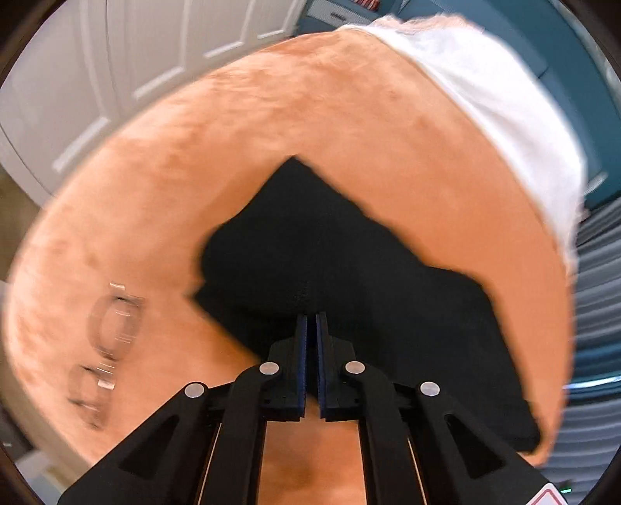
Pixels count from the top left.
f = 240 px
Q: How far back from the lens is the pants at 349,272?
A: About 9.3 inches.
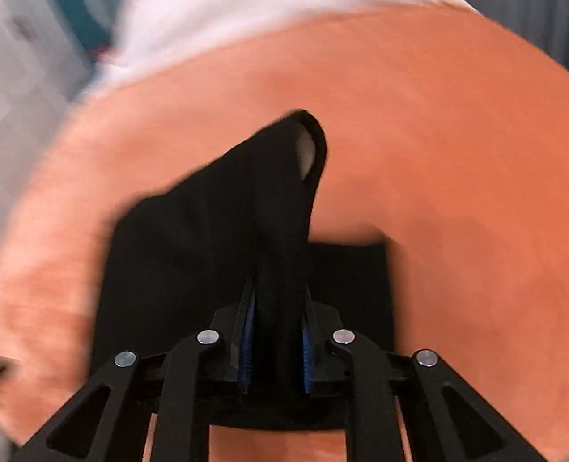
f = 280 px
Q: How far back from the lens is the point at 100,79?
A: About 44.4 inches.
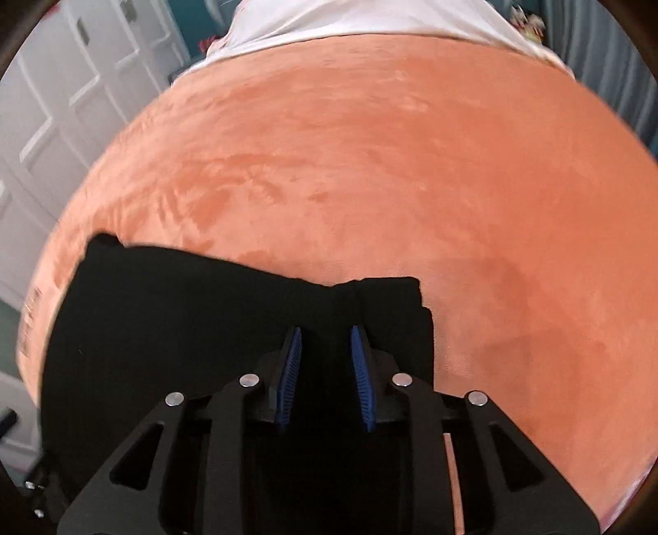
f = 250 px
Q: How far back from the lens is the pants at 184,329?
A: About 5.2 inches.
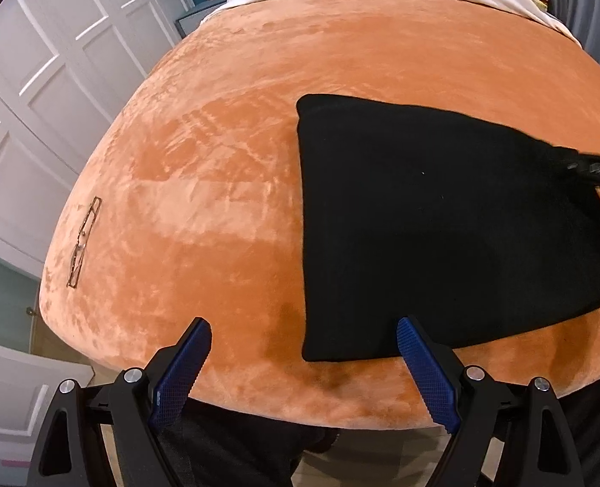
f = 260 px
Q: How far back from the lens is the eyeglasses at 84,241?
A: About 11.1 inches.
